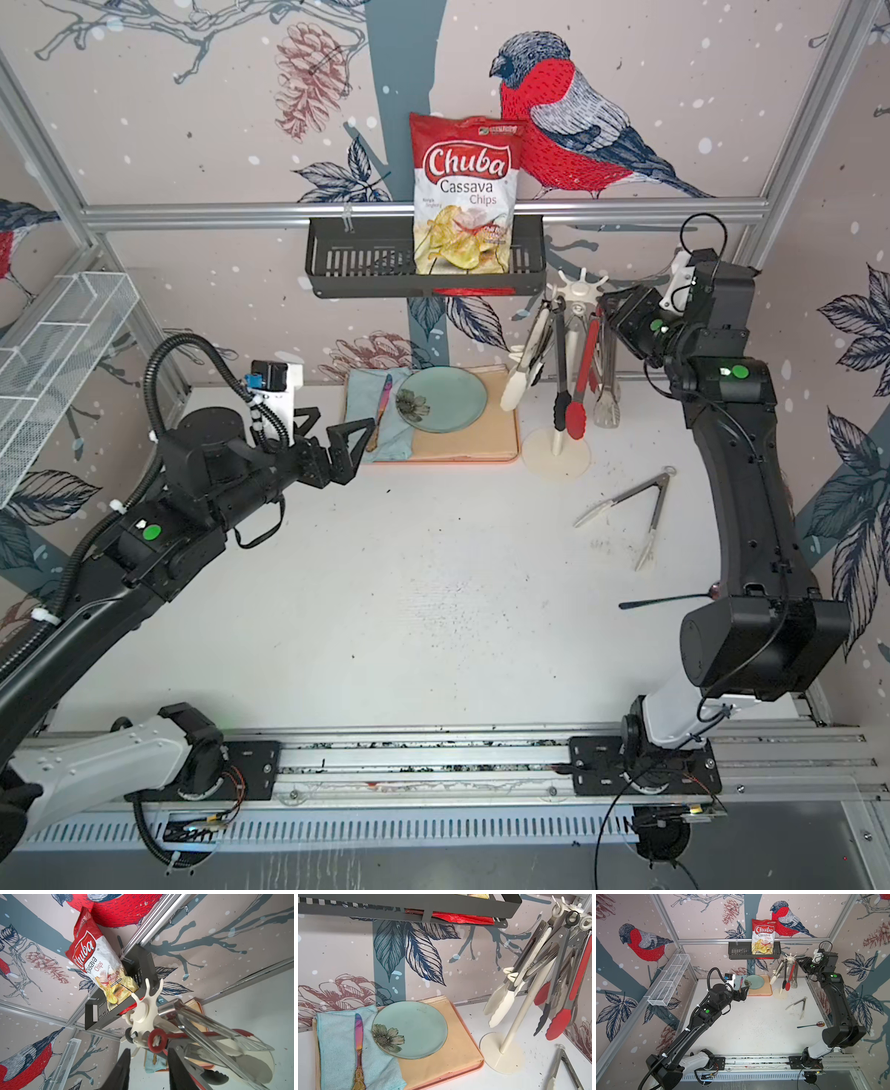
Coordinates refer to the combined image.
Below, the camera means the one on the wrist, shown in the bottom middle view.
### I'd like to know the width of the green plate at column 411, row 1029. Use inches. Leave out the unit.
7.8

